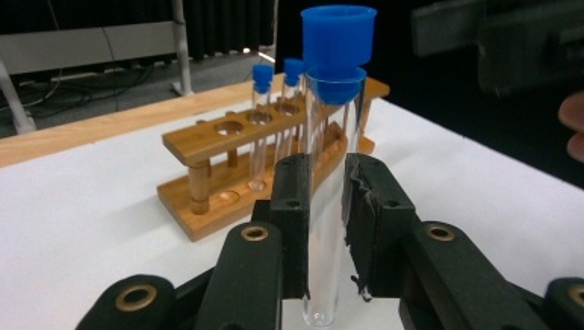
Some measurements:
| extra depth of the surface at (90, 55) over the surface at (310, 202) | 55 inches |
| range the surface at (310, 202) to the surface at (493, 180) | 15 inches |
| the surface at (43, 212)/the surface at (233, 58) farther from lens | the surface at (233, 58) |
